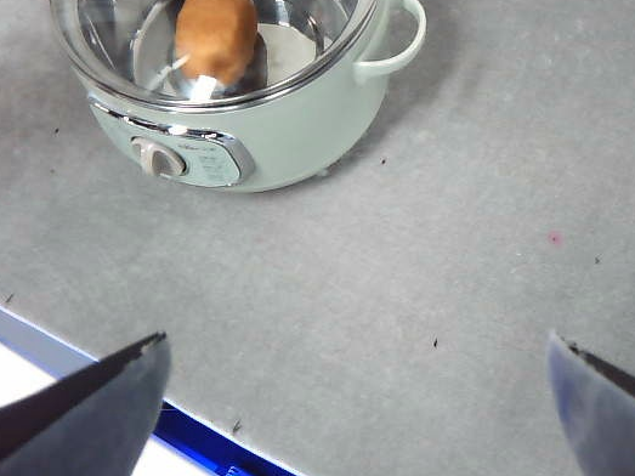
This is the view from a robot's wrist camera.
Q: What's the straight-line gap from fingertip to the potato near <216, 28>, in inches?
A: The gap is 13.7 in.
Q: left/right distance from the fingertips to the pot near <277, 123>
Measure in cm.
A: For the pot near <277, 123>: 6.3 cm to the left.
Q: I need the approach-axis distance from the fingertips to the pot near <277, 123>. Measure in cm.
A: Something like 26.5 cm.
